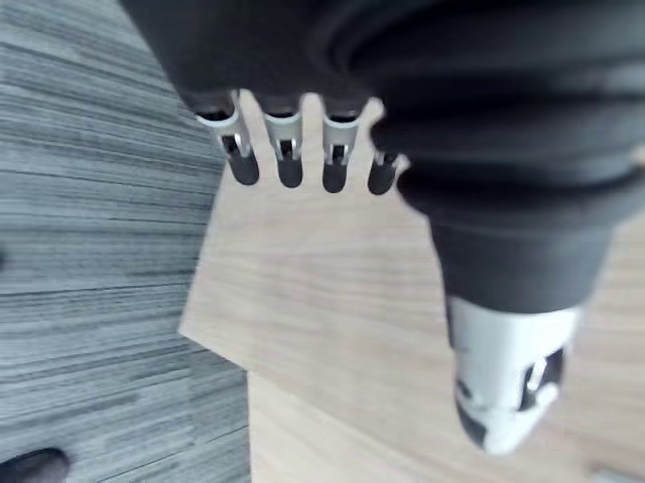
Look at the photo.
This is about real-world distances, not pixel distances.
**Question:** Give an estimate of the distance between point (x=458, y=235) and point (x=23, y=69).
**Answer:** 67.3 cm

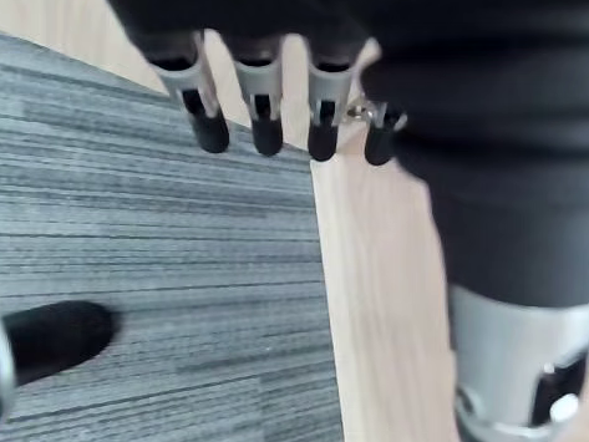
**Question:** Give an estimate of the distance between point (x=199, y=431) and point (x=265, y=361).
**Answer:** 10.7 cm

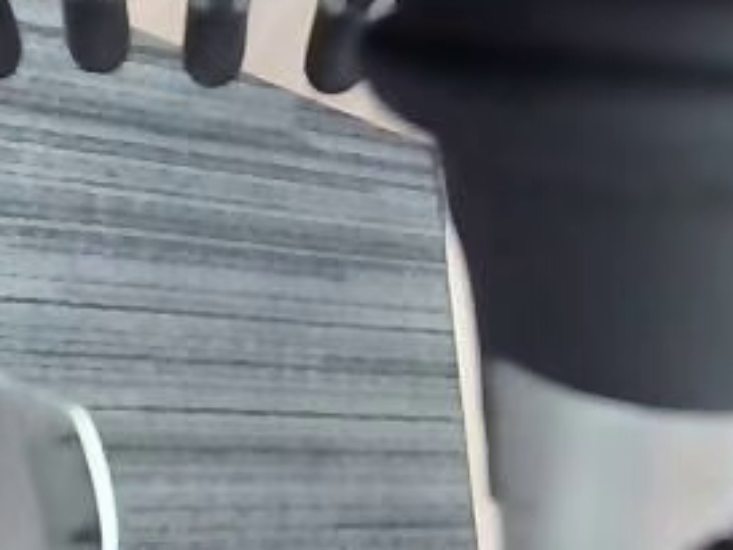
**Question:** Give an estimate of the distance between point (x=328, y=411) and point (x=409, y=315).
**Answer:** 9.6 cm

